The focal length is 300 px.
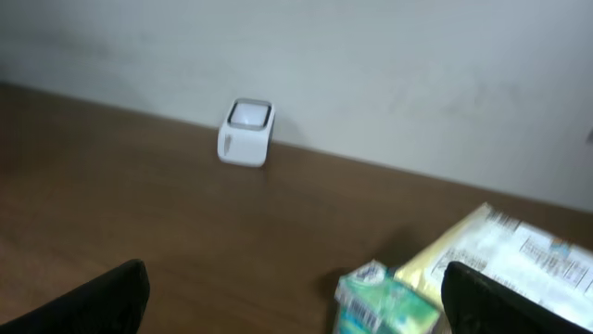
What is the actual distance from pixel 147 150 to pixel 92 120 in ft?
0.673

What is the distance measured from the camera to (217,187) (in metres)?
0.476

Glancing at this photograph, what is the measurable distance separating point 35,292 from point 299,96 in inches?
19.61

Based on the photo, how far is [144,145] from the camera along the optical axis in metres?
0.579

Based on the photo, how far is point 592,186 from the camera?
1.794 ft

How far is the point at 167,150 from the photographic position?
1.873 feet

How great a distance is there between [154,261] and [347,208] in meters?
0.279

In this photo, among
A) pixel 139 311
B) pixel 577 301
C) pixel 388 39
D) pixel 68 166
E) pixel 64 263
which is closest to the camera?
pixel 139 311

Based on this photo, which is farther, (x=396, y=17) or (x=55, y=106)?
(x=55, y=106)

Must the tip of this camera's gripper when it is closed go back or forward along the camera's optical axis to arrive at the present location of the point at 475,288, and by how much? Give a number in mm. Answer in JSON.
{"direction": "back", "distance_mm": 17}

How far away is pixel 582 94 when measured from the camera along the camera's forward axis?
494mm

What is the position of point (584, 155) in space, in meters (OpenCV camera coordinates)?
(0.516, -0.019, 0.530)

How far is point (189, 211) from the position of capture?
1.363 ft

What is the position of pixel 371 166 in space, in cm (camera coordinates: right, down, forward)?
(15.8, 0.1, 61.6)

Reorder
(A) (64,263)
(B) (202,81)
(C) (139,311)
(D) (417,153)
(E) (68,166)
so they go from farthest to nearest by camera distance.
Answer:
(B) (202,81) > (D) (417,153) > (E) (68,166) > (A) (64,263) > (C) (139,311)

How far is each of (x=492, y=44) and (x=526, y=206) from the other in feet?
0.973

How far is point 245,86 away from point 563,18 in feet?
1.820

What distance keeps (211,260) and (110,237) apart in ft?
0.416

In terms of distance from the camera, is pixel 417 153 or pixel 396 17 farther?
pixel 417 153

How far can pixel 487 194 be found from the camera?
571 millimetres

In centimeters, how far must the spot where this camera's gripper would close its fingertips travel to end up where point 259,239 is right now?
29.7

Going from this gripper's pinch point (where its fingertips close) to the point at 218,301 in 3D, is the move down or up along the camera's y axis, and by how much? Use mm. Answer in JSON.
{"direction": "down", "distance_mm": 98}

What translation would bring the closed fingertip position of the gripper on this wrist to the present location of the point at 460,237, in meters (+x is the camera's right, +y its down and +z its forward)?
(0.150, 0.029, 0.175)

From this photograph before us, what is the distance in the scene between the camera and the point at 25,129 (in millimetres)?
579

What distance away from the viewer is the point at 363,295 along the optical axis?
257 millimetres

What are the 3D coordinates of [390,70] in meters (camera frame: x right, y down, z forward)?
(0.179, -0.177, 0.554)
